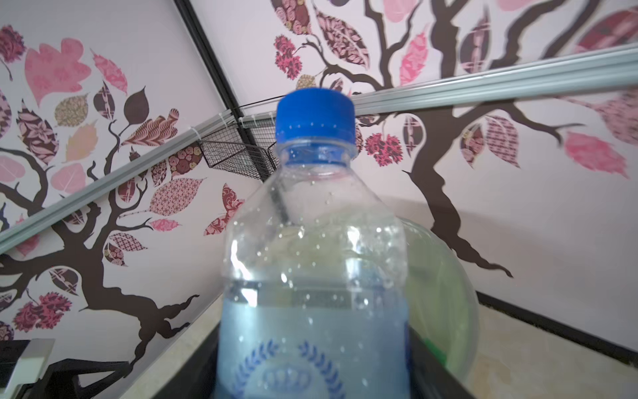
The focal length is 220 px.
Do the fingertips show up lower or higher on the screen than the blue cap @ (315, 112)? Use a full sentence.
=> In the image, the fingertips appear lower than the blue cap @ (315, 112).
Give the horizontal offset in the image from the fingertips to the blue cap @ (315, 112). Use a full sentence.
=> The lateral move that lines the hand up with the blue cap @ (315, 112) is 0.003 m right.
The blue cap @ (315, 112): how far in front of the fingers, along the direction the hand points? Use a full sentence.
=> Depth-wise, along the approach, the blue cap @ (315, 112) lies in front of the fingers by 0.022 m.
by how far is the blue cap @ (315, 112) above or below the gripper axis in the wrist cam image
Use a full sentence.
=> Viewed through the wrist-mounted camera, the blue cap @ (315, 112) is displaced vertically from the gripper's boresight by 0.074 m up.
